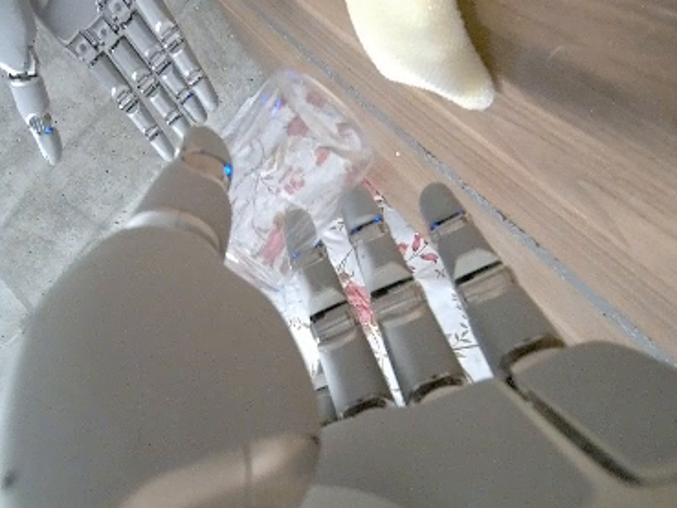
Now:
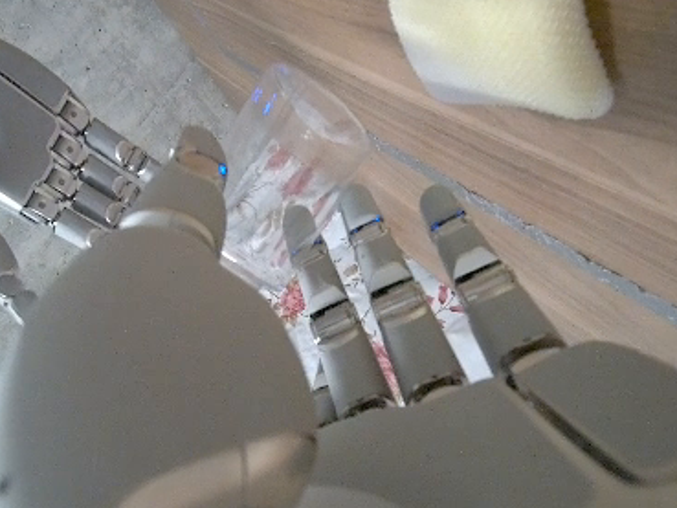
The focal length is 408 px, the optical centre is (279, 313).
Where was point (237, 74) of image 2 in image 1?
[242, 9]
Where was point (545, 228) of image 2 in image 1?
[477, 189]
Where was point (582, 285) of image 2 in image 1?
[505, 239]
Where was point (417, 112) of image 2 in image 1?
[385, 78]
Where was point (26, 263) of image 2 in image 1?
[33, 181]
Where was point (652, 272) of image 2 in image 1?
[540, 230]
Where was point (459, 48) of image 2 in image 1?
[391, 44]
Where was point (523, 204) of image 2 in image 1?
[461, 167]
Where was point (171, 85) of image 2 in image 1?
[178, 11]
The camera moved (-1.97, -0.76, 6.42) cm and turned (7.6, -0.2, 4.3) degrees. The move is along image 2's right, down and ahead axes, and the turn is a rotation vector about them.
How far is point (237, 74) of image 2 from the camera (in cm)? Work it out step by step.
Match in image 1: (242, 9)
Lens distortion: small, but non-square pixels can throw off triangulation
Estimated depth ≈ 59.0 cm
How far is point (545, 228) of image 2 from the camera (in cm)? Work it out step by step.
Match in image 1: (477, 189)
Lens distortion: small, but non-square pixels can throw off triangulation
Estimated depth ≈ 25.2 cm
